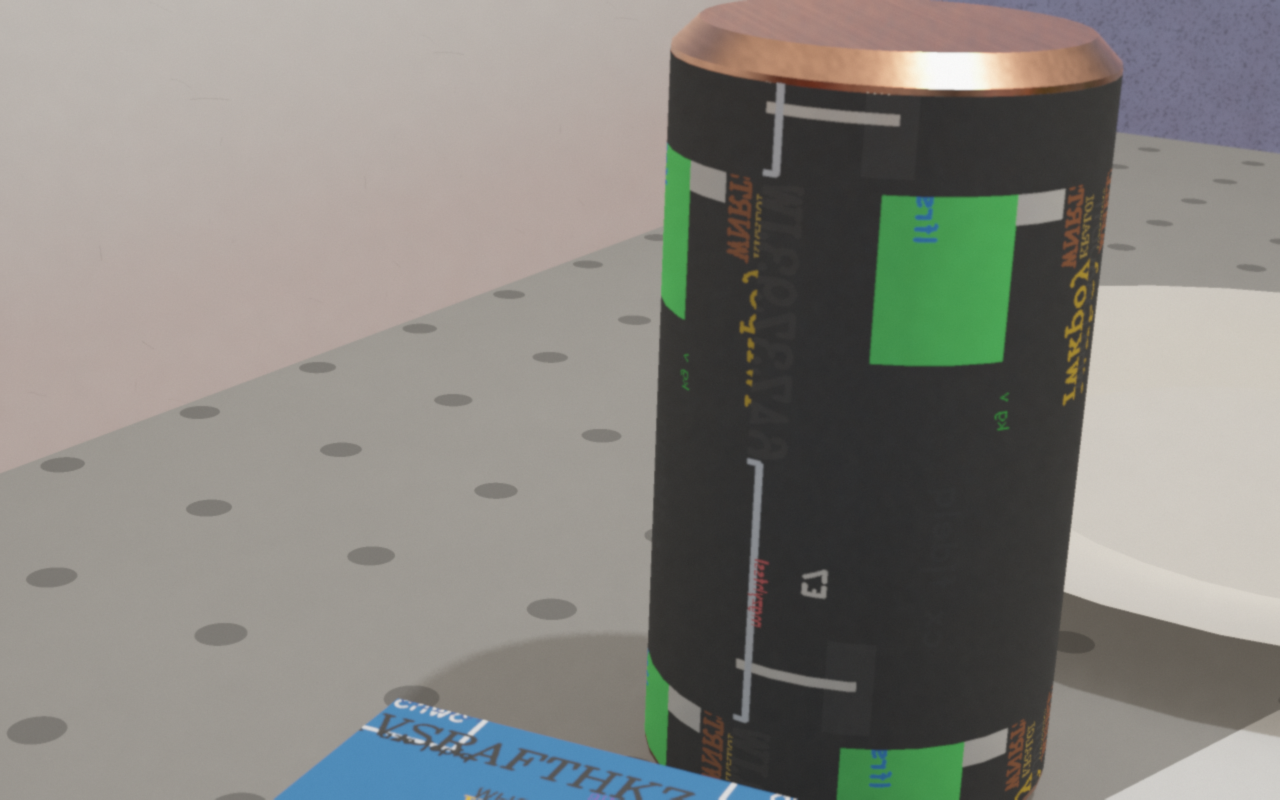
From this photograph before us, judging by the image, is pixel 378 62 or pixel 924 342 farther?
pixel 378 62

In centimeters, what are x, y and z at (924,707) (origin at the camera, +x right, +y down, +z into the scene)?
(4.2, 4.5, 28.3)

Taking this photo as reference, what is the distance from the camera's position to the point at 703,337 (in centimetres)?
27.8

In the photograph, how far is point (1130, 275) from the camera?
24.69 inches

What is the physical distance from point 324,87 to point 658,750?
14.90 inches

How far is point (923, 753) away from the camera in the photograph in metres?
0.285

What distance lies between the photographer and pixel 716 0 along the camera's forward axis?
851 mm

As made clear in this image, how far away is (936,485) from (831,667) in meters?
0.032

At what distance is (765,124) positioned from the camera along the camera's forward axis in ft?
0.855

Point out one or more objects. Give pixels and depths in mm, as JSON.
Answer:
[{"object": "can", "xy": [872, 391], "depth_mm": 266}]

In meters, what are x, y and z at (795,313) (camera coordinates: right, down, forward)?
(0.022, -0.012, 0.266)

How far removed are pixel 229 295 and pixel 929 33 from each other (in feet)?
1.258

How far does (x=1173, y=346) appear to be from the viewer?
519 millimetres

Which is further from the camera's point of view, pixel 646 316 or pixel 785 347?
pixel 646 316

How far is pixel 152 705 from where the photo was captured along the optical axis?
1.087 ft

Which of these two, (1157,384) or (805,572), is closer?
(805,572)

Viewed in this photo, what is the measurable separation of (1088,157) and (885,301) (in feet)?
0.117

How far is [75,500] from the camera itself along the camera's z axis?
1.368 feet
